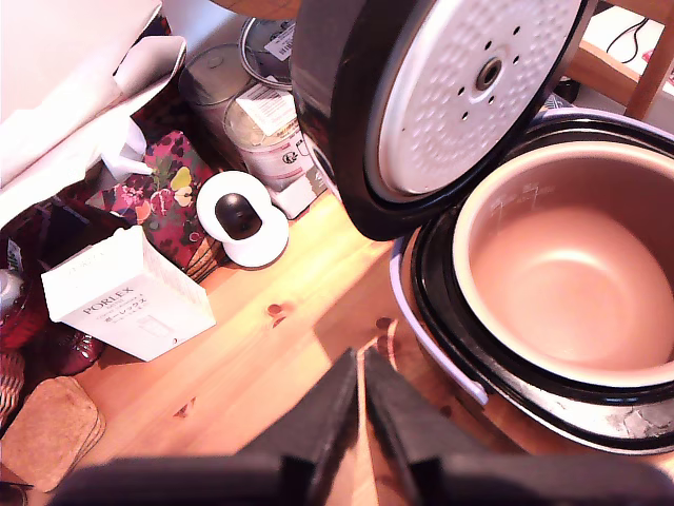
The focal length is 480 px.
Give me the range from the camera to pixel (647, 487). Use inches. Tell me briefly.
From the viewpoint of this photo, pixel (647, 487) is 2.0 inches away.

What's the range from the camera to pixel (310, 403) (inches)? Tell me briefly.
The z-distance from the camera to pixel (310, 403) is 3.9 inches.

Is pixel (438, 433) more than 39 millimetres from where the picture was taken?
Yes

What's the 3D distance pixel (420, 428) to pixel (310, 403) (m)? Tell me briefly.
Pixel (420, 428) and pixel (310, 403) sit about 0.024 metres from each other.

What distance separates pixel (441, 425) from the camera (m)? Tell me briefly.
Seen from the camera, pixel (441, 425) lies at a depth of 0.088 metres.

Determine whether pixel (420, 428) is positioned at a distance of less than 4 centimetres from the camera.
No

